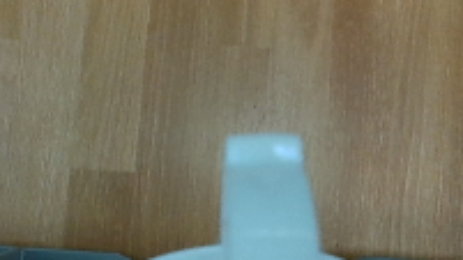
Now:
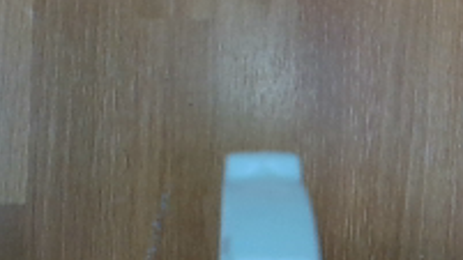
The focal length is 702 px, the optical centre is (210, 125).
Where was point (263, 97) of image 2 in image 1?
[306, 105]
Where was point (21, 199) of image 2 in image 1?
[132, 168]
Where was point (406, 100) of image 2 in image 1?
[408, 111]
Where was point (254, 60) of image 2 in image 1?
[301, 78]
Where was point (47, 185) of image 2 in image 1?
[150, 159]
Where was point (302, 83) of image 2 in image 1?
[335, 96]
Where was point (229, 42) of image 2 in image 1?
[283, 65]
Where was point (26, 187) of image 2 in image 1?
[135, 160]
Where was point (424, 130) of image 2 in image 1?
[421, 133]
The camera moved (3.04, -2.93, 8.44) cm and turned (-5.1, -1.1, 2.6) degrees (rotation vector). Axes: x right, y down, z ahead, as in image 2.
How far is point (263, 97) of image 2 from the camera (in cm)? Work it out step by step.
Match in image 1: (306, 105)
Lens distortion: small
With the camera's turn undone = (306, 105) rotated by (5.1, 1.1, -2.6) degrees = (318, 37)
Parallax in y = 37 - 97 = -60 px
Pixels from centre = 37 - 125 = -88 px
Depth = (focal length × move down - pixels from centre × move ahead) / parallax = (702 × (-2.93) - (-88) × 8.44) / (-60) = (-2056.86 - (-742.72)) / (-60) = -1314.14 / (-60) = 21.9 cm
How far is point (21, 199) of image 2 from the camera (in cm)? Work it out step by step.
Match in image 1: (132, 168)
Lens distortion: small
With the camera's turn undone = (132, 168) rotated by (5.1, 1.1, -2.6) degrees = (146, 109)
Parallax in x = 146 - 21 = 125 px
Pixels from centre = 146 - 210 = -64 px
Depth = (focal length × move right - pixels from centre × move ahead) / parallax = (702 × 3.04 - (-64) × 8.44) / 125 = (2134.08 - (-540.16)) / 125 = 2674.24 / 125 = 21.4 cm
